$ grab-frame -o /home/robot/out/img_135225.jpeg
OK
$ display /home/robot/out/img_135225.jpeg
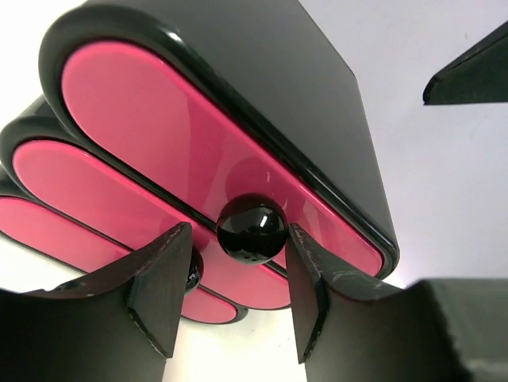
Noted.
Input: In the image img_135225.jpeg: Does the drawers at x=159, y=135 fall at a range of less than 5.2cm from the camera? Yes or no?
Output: no
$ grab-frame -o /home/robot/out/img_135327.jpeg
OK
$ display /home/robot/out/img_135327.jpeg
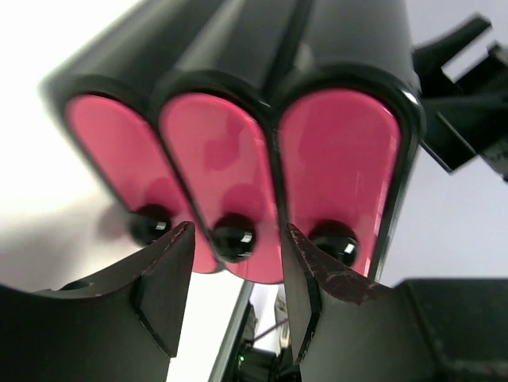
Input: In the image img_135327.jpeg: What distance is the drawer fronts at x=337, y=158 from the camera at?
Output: 14.2cm
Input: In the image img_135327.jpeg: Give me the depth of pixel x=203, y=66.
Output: 13.6cm
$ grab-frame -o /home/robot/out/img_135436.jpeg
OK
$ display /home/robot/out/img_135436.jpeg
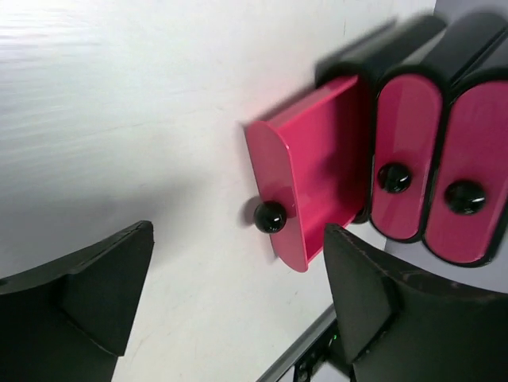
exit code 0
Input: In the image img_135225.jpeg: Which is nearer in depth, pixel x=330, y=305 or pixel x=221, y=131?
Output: pixel x=330, y=305
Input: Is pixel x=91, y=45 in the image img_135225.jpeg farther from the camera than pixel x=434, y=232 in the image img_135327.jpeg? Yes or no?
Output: no
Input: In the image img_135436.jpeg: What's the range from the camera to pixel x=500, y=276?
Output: 60.1cm
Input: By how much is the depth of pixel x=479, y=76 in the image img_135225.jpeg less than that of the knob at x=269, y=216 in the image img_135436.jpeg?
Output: 14.7cm
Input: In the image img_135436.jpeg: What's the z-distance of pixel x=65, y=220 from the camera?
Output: 18.1cm
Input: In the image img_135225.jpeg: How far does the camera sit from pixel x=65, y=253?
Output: 19.6cm
